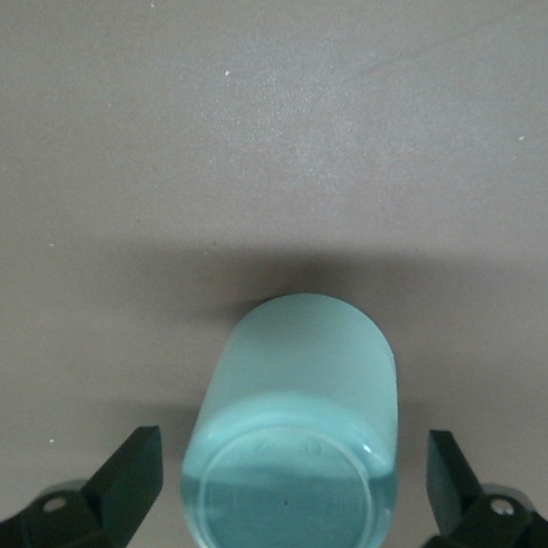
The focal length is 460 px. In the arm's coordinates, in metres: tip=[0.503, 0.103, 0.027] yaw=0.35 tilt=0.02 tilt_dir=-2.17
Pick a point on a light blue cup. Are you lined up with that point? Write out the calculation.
Light blue cup: pixel (291, 470)
Where the gripper would land: (299, 441)
Gap right in the image ≈ 0.003 m
Gap up in the image ≈ 0.019 m, after correcting for the viewing angle (in raw pixels, the point is below the landing spot)
Image right, in the arm's axes = (cos(yaw), sin(yaw)) = (cos(0.35), sin(0.35)) = (0.939, 0.343)
Image up, in the arm's axes = (-sin(yaw), cos(yaw)) = (-0.343, 0.939)
Move = gap right × image right + gap up × image up = 0.003 × (0.939, 0.343) + 0.019 × (-0.343, 0.939) = (-0.004, 0.019) m
Target = tip + move = (0.503, 0.103) + (-0.004, 0.019) = (0.499, 0.122) m
Distance to move = √((-0.004)² + 0.019²) = 0.019 m
Lined up (within 0.02 m)? 0.019 < 0.02, so yes
